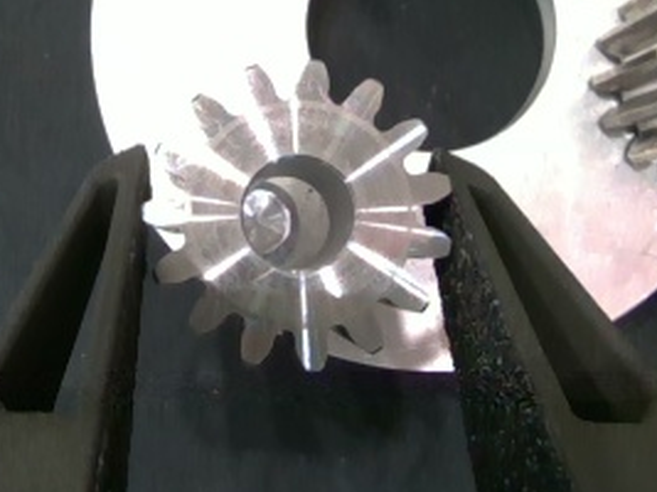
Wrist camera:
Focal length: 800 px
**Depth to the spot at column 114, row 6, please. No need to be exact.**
The depth is 0.16 m.

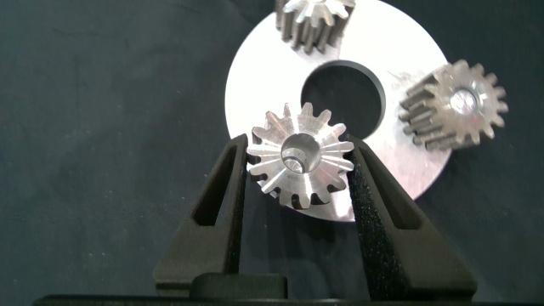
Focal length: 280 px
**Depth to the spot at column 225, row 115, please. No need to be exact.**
The depth is 0.16 m.

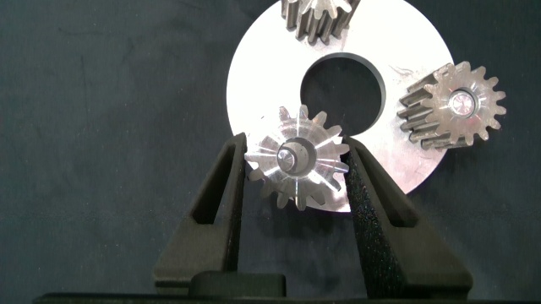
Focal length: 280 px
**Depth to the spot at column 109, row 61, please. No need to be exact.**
The depth is 0.17 m.

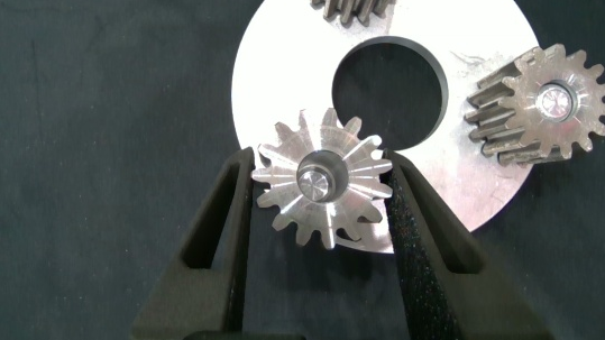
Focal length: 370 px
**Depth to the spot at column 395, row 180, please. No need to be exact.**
The depth is 0.11 m.

